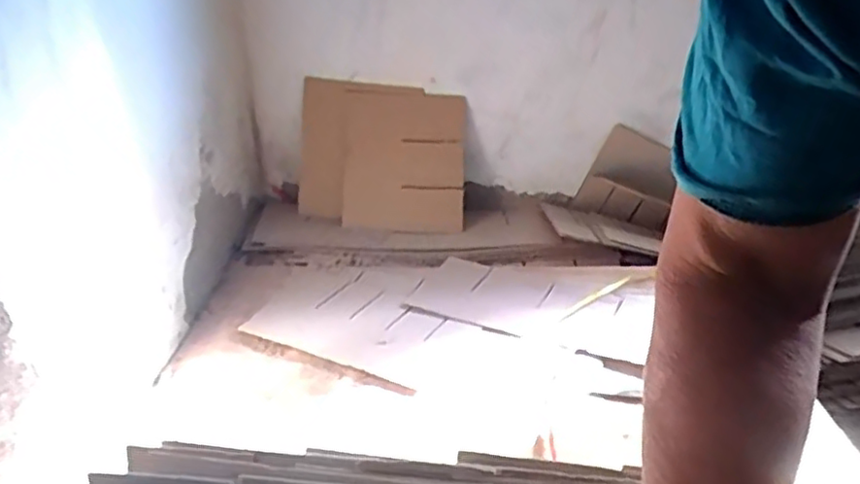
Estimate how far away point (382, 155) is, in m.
1.155
